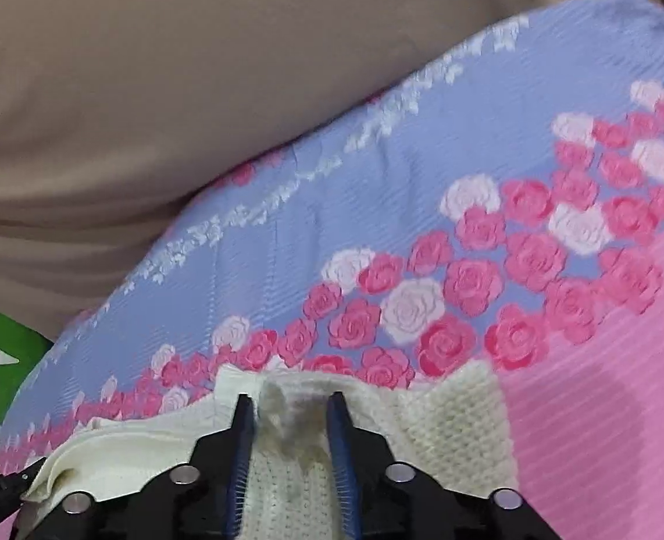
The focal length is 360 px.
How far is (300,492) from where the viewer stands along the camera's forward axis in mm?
115

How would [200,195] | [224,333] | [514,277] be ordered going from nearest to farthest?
[514,277] → [224,333] → [200,195]

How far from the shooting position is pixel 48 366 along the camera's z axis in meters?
0.447

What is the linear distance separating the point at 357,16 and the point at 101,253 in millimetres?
508

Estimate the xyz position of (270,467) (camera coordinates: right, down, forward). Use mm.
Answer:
(-23, 76, 121)

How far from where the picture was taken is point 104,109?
0.995ft

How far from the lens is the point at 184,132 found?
353 millimetres

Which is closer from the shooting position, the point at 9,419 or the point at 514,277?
the point at 514,277

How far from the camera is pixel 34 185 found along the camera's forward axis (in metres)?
0.340

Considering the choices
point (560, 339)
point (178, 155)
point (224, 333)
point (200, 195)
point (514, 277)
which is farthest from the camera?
point (200, 195)

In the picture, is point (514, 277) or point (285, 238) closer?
point (514, 277)

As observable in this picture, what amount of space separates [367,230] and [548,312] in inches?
5.24

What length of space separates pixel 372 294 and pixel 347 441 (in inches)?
4.73

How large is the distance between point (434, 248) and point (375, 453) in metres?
0.134

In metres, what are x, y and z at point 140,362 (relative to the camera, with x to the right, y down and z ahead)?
(-0.189, 0.088, 0.309)

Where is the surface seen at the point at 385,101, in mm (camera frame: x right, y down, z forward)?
(56, -166, 322)

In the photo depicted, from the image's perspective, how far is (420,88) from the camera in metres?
0.284

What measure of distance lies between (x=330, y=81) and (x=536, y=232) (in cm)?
26.5

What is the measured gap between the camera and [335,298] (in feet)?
0.721

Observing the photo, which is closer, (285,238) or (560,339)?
(560,339)

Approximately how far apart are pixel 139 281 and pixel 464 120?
0.378m

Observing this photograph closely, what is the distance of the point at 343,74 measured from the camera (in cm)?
33.2

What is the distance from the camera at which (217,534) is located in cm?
5.7
